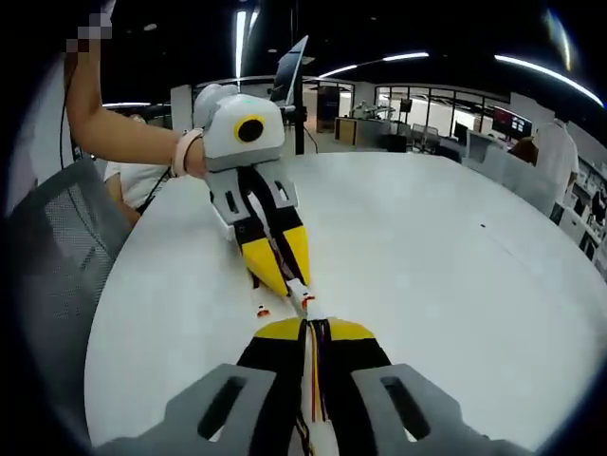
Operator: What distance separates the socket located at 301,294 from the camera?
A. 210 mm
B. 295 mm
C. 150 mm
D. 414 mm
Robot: C
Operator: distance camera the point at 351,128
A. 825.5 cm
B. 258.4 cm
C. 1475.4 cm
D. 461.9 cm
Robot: D
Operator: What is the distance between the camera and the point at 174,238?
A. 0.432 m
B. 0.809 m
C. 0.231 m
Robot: C
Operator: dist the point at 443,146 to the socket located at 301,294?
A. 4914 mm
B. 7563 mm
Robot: A
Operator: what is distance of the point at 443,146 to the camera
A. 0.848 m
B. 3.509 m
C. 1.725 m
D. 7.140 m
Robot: B
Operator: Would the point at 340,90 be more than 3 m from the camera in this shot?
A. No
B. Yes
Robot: B
